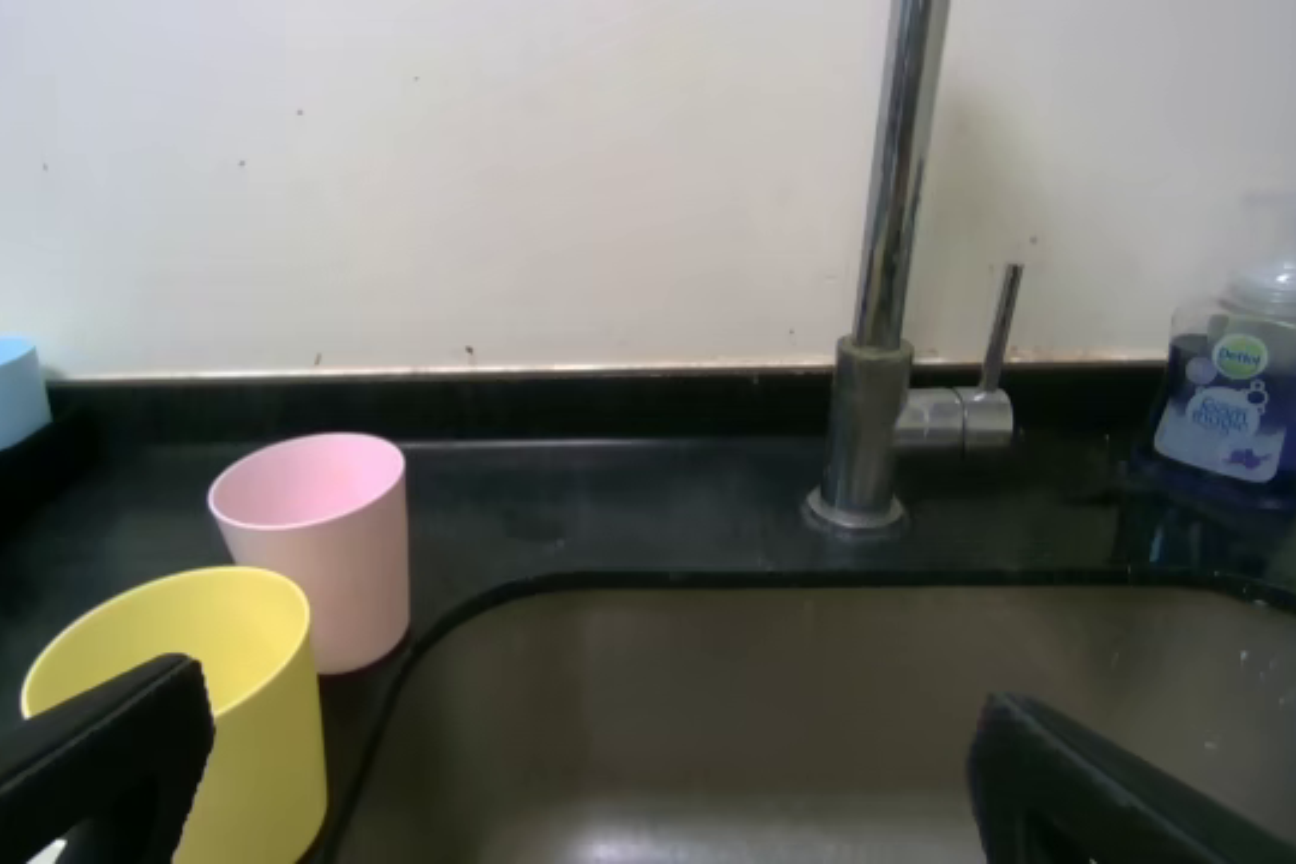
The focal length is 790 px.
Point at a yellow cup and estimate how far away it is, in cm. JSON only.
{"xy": [222, 613], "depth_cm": 26.4}
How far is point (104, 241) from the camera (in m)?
0.470
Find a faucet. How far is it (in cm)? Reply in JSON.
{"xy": [954, 418], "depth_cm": 37.8}
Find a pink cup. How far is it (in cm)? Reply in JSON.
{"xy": [334, 488], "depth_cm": 33.9}
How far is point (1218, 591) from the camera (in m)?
0.361
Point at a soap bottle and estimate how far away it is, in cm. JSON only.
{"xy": [1261, 361], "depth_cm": 39.2}
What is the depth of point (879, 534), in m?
0.395
